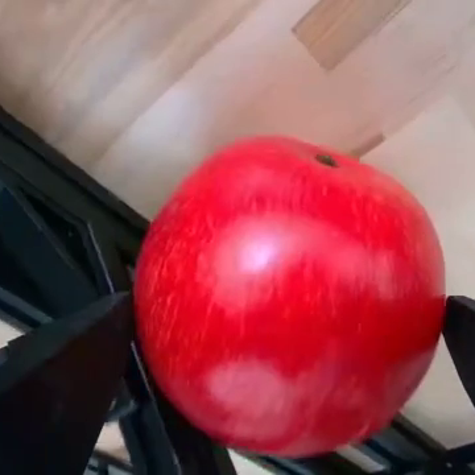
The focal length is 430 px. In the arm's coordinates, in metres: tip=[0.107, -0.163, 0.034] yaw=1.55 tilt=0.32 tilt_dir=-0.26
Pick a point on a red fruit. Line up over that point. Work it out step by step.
Red fruit: pixel (289, 272)
Going straight down, the gripper lands at: (298, 315)
Offset right in the image ≈ -0.002 m
Offset up in the image ≈ 0.022 m
Image right, in the arm's axes = (cos(yaw), sin(yaw)) = (cos(1.55), sin(1.55)) = (0.021, 1.000)
Image up, in the arm's axes = (-sin(yaw), cos(yaw)) = (-1.000, 0.021)
Move = offset right × image right + offset up × image up = -0.002 × (0.021, 1.000) + 0.022 × (-1.000, 0.021) = (-0.022, -0.002) m
Target = tip + move = (0.107, -0.163) + (-0.022, -0.002) = (0.085, -0.165) m
Length of the move = √((-0.022)² + (-0.002)²) = 0.022 m
Lined up before moving (within 0.02 m)? 0.022 ≥ 0.02, so no
